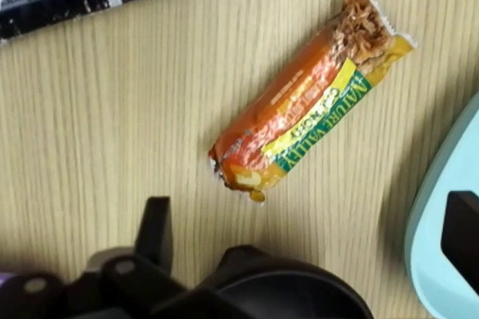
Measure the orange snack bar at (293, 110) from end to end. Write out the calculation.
Actual size ≈ 12.0 cm
Endpoints: (224, 182), (385, 18)
Size in pixels = √((385 − 224)² + (182 − 18)²) = 230 px
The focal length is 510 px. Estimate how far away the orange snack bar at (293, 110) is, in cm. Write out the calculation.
Depth = focal length × actual size ÷ size in pixels = 510 × 12.0 ÷ 230 = 26.6 cm
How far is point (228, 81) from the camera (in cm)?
28.3
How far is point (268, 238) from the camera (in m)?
0.314
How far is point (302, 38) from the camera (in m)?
0.282
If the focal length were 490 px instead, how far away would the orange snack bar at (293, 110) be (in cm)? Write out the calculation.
Depth = focal length × actual size ÷ size in pixels = 490 × 12.0 ÷ 230 = 25.6 cm
